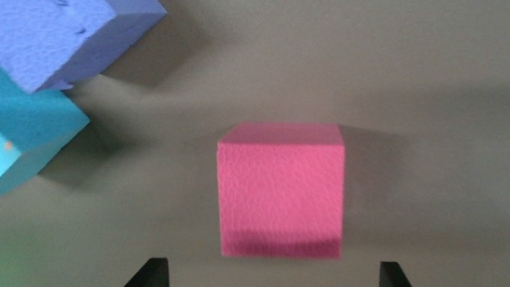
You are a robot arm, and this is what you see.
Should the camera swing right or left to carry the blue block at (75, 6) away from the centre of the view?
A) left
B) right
B) right
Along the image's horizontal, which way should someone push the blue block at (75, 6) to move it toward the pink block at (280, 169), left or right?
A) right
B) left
A) right
